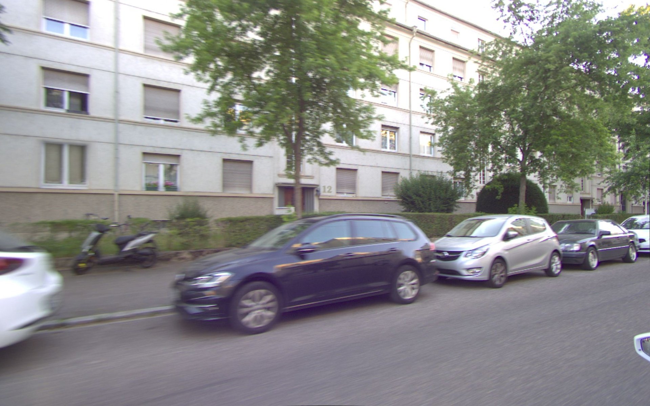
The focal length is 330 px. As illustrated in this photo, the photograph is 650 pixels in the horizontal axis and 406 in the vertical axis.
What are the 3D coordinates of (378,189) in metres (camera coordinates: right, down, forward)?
(3.41, -1.01, 22.07)

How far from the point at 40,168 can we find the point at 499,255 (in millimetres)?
16675

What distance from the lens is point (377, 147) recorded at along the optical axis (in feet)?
72.3

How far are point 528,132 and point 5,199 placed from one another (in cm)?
2173

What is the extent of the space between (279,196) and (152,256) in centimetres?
1051

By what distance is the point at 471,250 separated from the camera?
6.85 metres

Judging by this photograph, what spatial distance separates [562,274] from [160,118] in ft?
54.1

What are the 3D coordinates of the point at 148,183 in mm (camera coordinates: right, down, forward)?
(-8131, -964, 15150)

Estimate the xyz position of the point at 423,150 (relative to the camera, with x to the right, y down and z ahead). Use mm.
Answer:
(7100, -3928, 24609)

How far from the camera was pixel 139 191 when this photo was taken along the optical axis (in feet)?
49.3

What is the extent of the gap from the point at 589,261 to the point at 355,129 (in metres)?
7.94

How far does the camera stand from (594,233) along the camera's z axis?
9.53 meters

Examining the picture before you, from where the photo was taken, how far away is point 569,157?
1379cm

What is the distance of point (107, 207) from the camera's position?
1438 centimetres

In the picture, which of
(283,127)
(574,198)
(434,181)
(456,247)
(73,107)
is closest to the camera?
(456,247)

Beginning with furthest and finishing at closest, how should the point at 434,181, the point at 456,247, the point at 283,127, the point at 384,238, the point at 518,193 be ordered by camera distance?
1. the point at 434,181
2. the point at 518,193
3. the point at 283,127
4. the point at 456,247
5. the point at 384,238

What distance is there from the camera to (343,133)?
1118 centimetres

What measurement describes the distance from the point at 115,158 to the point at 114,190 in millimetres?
1337

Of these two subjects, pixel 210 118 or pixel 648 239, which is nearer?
pixel 210 118

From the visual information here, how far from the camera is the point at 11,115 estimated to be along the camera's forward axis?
12841 mm

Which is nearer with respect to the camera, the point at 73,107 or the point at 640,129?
the point at 73,107

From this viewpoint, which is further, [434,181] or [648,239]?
[434,181]

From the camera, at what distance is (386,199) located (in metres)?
22.4
